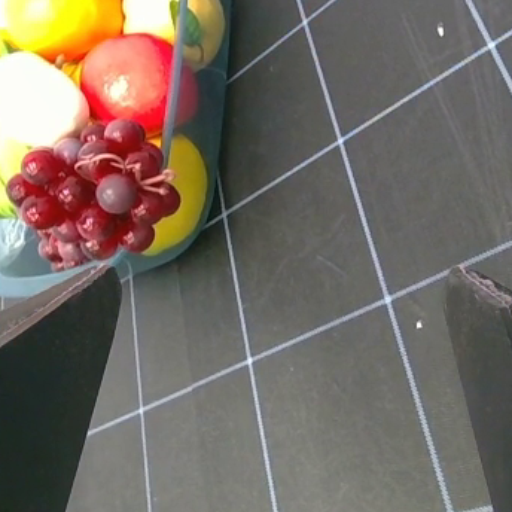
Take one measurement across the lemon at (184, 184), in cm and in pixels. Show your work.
Actual size ≈ 7.1 cm
Opposite edges: (170, 247), (194, 146)
Size in the image = sqrt((194 - 170)^2 + (247 - 146)^2) = 104 px
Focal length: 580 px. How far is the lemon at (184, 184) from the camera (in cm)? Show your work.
Depth = focal length * actual size / size in the image = 580 * 7.1 / 104 = 39.6 cm
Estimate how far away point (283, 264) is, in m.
0.371
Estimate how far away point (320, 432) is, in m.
0.321
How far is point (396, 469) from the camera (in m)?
0.288
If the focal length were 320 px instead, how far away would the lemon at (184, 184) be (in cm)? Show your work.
Depth = focal length * actual size / size in the image = 320 * 7.1 / 104 = 21.8 cm
